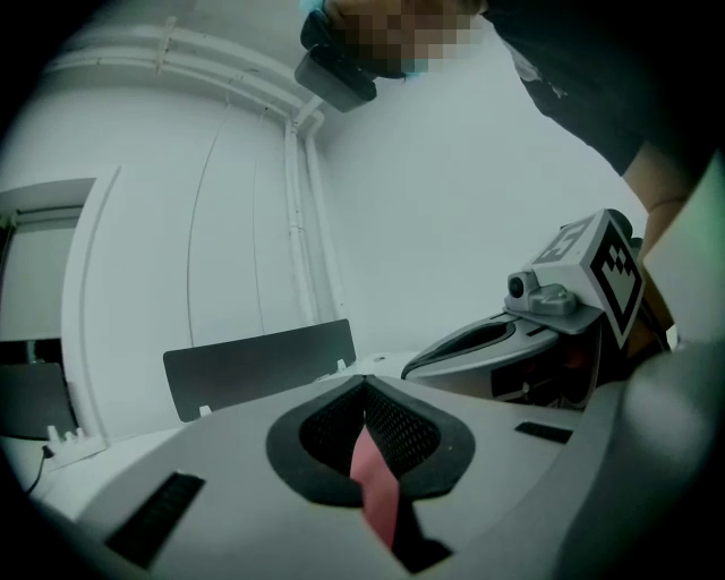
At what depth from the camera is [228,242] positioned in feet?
2.253

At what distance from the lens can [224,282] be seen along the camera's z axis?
64.4 cm

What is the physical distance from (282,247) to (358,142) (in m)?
1.135

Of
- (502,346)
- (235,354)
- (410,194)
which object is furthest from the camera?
(410,194)

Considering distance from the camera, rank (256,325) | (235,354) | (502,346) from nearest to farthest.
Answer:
(502,346) < (235,354) < (256,325)

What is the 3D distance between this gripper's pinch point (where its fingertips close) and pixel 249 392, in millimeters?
662

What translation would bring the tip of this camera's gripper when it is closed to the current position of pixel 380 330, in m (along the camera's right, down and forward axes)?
(0.109, 0.206, 0.980)

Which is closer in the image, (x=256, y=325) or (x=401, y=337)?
(x=256, y=325)

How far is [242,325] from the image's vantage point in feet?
2.168

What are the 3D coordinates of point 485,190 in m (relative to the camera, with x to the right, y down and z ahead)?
(0.665, -0.538, 0.728)

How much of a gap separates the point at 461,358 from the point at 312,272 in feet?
3.170

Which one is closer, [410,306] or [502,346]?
[502,346]

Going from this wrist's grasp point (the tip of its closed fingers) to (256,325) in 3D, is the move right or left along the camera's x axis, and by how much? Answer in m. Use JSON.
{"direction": "left", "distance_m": 0.492}

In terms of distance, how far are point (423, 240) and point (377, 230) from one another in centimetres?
31.6

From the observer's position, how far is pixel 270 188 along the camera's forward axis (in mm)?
920

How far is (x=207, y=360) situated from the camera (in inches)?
17.16

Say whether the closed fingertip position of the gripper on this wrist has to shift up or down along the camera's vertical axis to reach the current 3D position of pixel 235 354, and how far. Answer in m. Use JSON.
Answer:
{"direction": "down", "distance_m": 0.175}

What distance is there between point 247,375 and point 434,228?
113.4 centimetres

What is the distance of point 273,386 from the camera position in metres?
0.579

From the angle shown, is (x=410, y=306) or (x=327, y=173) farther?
(x=327, y=173)

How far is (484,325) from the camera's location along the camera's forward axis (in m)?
0.133

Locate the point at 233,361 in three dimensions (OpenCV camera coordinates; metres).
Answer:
(-0.456, 0.256, 0.499)

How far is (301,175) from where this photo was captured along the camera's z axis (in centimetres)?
112.6

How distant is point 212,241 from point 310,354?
70.1 cm

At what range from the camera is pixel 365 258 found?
3.774 feet

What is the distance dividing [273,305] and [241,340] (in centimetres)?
27.4

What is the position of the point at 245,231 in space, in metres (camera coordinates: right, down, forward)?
(-0.606, -0.305, 0.762)
